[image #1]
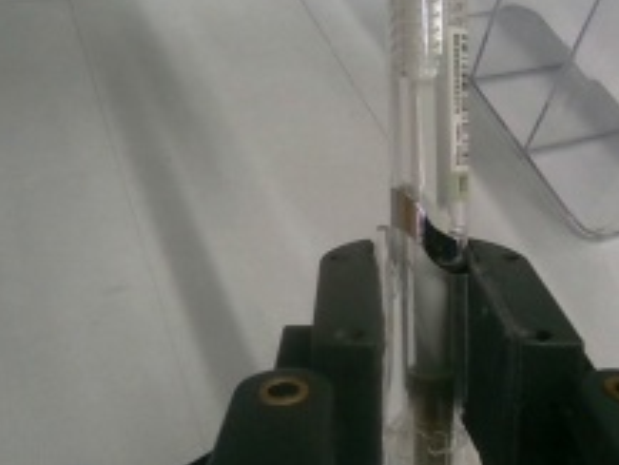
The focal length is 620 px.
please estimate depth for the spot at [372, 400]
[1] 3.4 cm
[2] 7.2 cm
[2]
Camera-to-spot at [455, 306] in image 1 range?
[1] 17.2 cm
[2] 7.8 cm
[2]
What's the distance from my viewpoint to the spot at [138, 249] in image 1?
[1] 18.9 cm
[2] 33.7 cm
[1]
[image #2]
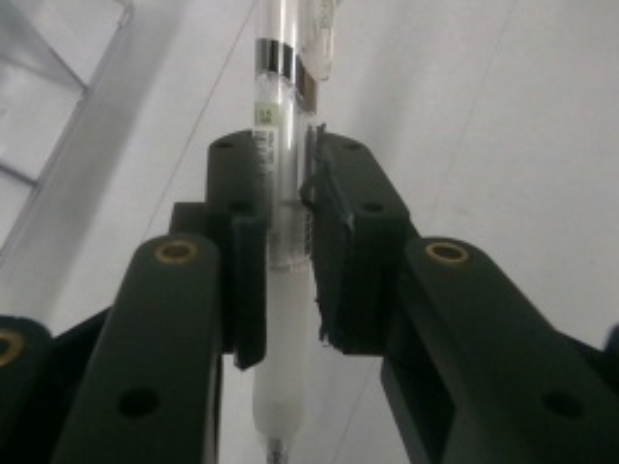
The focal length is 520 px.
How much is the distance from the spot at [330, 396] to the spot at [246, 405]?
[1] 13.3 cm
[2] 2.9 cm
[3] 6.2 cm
[2]
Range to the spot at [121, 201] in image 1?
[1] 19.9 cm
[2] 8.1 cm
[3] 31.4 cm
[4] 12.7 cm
[1]
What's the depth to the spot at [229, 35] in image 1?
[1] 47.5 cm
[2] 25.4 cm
[2]
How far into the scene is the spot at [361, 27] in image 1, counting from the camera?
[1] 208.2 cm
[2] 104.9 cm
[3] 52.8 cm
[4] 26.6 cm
[4]
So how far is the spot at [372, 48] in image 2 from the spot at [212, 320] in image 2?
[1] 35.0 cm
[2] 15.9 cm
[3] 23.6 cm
[2]
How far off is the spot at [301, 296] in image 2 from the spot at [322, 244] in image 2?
1.3 cm
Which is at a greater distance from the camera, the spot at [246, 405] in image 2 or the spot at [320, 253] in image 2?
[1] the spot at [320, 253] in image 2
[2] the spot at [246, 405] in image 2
[2]
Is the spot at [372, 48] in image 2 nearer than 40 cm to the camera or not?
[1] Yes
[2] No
[1]
